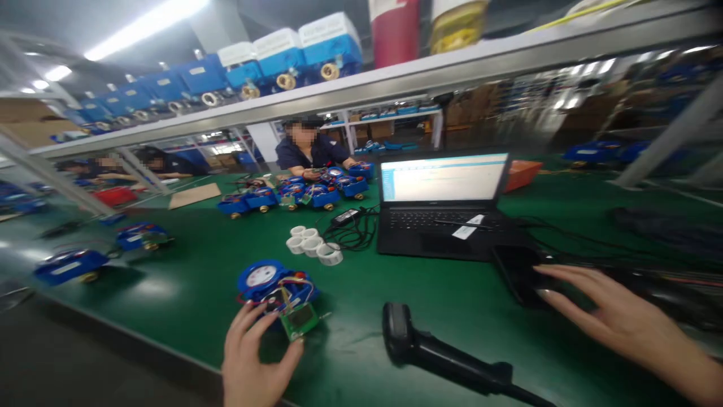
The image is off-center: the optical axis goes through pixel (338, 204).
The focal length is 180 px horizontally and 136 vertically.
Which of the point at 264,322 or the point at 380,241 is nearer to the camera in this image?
the point at 264,322

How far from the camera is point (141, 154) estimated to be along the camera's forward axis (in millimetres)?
1525

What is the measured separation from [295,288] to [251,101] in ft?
1.691

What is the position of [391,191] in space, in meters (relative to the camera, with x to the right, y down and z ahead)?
(0.171, -0.054, 0.573)

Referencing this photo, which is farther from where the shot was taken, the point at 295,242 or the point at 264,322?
the point at 295,242

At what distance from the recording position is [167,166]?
1.700m

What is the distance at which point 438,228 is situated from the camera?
1.601ft

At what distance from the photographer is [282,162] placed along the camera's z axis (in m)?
1.088

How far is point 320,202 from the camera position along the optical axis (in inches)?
25.52

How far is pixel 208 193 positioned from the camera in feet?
3.858

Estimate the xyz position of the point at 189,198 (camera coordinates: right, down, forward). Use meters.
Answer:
(-0.956, -0.041, 1.127)

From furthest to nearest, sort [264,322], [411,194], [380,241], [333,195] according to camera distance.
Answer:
[333,195], [411,194], [380,241], [264,322]

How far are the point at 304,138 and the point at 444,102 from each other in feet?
2.644

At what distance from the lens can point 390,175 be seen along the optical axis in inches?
21.73

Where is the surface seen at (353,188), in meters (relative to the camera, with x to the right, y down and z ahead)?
(0.055, -0.077, 0.692)

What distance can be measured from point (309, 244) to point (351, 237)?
13.1 cm

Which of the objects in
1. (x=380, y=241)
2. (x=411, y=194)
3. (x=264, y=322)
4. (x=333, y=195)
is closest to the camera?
(x=264, y=322)

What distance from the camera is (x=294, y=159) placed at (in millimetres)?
1065

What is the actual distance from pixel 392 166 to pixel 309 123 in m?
0.645

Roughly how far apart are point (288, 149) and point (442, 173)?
0.875 m

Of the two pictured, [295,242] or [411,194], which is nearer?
[295,242]

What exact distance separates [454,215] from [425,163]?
22.6 centimetres

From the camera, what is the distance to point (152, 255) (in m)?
0.635
